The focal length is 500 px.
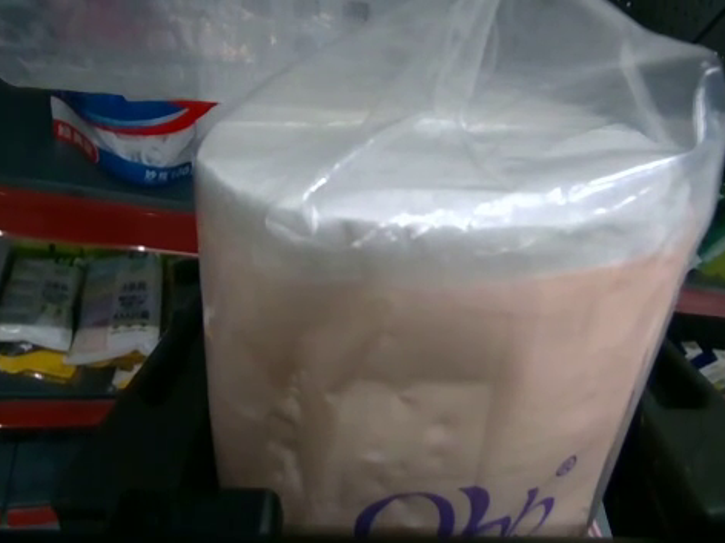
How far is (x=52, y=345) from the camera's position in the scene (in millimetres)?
693

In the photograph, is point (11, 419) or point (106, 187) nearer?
point (106, 187)

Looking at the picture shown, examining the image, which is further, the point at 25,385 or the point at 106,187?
the point at 25,385

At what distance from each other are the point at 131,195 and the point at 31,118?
11.1cm

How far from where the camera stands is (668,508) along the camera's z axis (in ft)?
0.246

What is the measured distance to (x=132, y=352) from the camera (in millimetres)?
701

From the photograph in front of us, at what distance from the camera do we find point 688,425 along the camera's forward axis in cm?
7.9

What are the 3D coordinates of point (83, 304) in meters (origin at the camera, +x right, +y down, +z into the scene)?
(-0.411, 0.049, 0.743)

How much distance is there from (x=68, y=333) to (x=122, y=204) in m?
0.386

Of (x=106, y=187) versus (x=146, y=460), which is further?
(x=106, y=187)

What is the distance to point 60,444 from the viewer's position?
0.997m

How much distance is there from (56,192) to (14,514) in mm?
815

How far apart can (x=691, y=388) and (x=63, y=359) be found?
0.779 meters

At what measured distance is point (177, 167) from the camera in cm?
43.3

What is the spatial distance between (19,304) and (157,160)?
436mm

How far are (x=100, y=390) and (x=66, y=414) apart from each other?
53 mm

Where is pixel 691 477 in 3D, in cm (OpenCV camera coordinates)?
(4.6, 2.9, 7.1)

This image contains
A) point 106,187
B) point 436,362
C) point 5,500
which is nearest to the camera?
point 436,362

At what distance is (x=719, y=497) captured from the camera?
0.226 ft

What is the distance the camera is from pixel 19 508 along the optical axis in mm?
921

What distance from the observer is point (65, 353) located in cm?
70.0

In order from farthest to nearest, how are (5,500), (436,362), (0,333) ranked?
(5,500)
(0,333)
(436,362)

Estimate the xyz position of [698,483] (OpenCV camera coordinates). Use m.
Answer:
(0.047, 0.030, 0.071)
